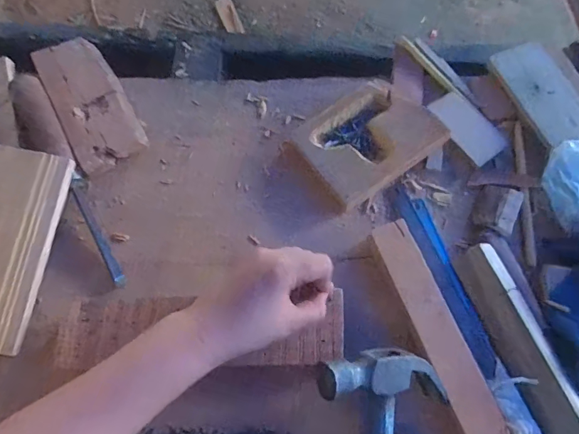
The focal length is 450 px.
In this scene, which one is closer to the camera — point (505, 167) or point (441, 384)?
point (441, 384)

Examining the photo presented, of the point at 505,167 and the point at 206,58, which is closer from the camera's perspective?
the point at 505,167

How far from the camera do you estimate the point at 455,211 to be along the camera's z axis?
1.538ft

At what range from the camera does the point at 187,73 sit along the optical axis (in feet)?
1.83

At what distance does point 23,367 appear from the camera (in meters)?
0.43

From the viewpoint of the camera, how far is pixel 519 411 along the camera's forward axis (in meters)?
0.37

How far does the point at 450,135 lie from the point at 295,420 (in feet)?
1.10

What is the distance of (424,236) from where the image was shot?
0.46 metres

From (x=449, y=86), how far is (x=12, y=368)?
1.769 ft

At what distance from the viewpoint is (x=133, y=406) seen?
31.8 centimetres

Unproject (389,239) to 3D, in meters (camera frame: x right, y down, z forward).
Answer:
(0.097, 0.022, 0.428)

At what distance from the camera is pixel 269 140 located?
0.51 m

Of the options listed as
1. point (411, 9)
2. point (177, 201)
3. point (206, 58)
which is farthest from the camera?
point (411, 9)

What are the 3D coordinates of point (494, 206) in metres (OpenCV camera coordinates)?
(0.213, -0.011, 0.451)

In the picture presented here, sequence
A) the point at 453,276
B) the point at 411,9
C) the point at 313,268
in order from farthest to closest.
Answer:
the point at 411,9 > the point at 453,276 > the point at 313,268

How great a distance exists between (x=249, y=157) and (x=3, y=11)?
1.46 metres

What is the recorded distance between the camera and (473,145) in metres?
0.49

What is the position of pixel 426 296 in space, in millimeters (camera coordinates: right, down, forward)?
(127, 74, 406)

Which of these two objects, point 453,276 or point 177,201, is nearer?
point 453,276

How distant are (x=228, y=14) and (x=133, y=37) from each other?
1.00 metres

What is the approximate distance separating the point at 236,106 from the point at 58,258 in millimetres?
246

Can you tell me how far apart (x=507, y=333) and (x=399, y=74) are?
314 mm

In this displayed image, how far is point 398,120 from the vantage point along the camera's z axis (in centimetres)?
48.4
